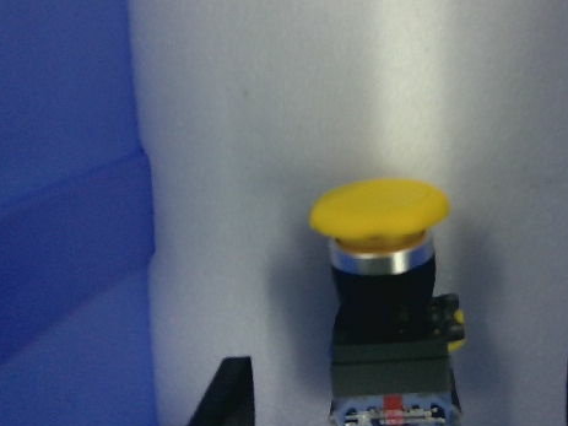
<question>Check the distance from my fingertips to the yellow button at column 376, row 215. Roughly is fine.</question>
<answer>5 centimeters.</answer>
